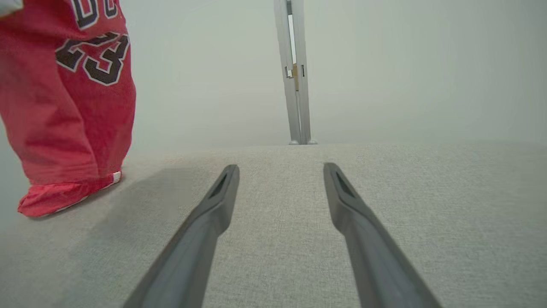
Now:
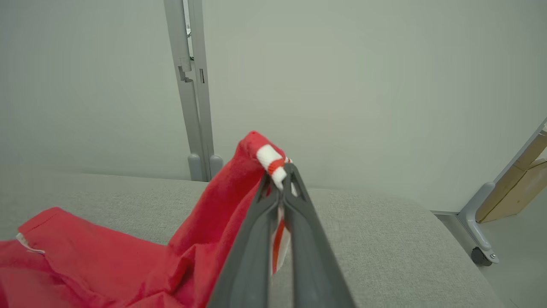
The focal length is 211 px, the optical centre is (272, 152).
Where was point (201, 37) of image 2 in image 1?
[303, 41]
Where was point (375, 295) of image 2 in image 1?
[508, 192]
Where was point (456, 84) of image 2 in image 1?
out of view
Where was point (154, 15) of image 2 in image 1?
[268, 31]
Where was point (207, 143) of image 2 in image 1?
[305, 130]
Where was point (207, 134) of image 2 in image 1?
[305, 121]
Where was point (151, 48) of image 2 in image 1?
[265, 56]
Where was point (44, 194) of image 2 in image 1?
[214, 153]
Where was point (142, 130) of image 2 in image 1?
[254, 125]
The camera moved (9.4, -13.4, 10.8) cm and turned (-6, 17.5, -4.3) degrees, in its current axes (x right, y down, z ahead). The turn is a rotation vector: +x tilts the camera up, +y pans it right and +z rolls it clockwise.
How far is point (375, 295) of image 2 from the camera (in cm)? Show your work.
In image 1: (508, 192)
Lens distortion: too large to triangulate
Depth by eye ~ 25.4 cm
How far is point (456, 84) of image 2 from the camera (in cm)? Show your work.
In image 1: out of view, so can't triangulate
Depth by eye ~ 53.6 cm
